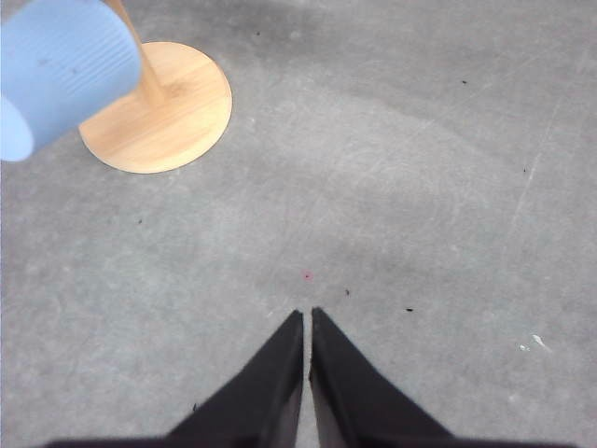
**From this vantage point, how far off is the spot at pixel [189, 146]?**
Approximately 40.1 cm.

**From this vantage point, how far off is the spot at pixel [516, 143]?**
Approximately 41.1 cm.

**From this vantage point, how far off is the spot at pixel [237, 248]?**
Approximately 37.3 cm.

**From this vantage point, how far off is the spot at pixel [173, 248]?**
Approximately 37.3 cm.

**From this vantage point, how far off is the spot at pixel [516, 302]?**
Approximately 35.4 cm.

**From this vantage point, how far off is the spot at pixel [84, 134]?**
Approximately 40.7 cm.

